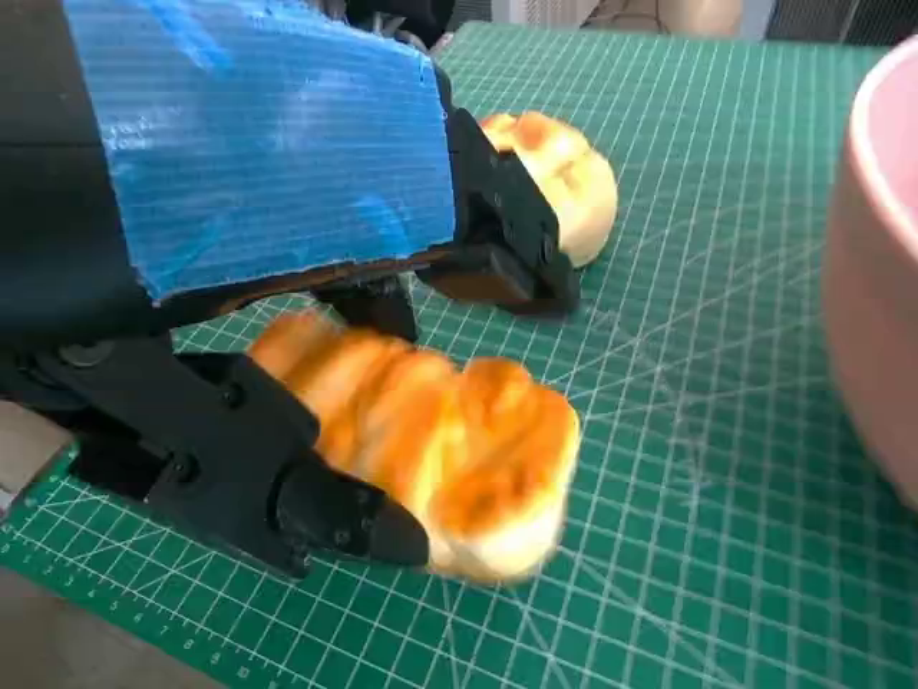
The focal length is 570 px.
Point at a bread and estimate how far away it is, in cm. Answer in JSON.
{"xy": [575, 178], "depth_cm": 21.5}
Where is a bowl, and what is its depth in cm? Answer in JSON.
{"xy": [871, 240], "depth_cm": 11.0}
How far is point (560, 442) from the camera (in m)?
0.141
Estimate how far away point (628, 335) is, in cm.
21.3
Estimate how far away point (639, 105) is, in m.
0.319
